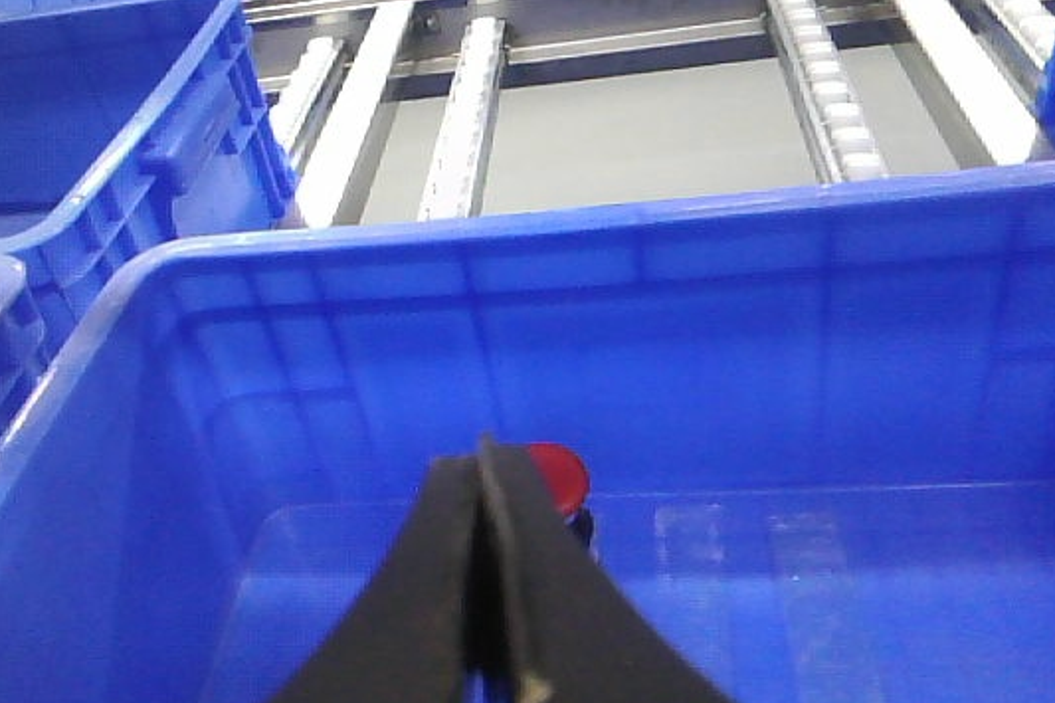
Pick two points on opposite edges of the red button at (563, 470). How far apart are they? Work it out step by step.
True span: about 3.0 cm
Opposite edges: (549, 442), (581, 506)
Apparent span = sqrt((581 - 549)^2 + (506 - 442)^2) = 72 px
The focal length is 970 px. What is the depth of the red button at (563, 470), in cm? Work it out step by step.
Distance = focal length * true span / apparent span = 970 * 3.0 / 72 = 40.4 cm
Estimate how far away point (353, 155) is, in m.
0.776
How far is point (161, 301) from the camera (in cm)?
41.0
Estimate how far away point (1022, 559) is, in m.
0.406
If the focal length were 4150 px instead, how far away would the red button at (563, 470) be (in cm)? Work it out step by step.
Distance = focal length * true span / apparent span = 4150 * 3.0 / 72 = 172.9 cm
